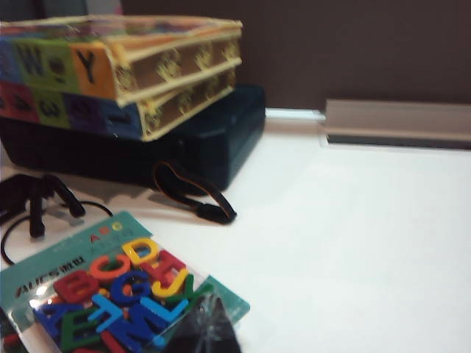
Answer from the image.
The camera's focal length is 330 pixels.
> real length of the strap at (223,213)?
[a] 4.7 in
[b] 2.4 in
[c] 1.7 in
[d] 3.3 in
[a]
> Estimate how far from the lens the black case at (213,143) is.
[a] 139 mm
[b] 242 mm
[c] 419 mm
[c]
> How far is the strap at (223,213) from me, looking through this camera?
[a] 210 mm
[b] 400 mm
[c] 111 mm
[b]
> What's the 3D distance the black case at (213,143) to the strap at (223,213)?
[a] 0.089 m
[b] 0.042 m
[a]
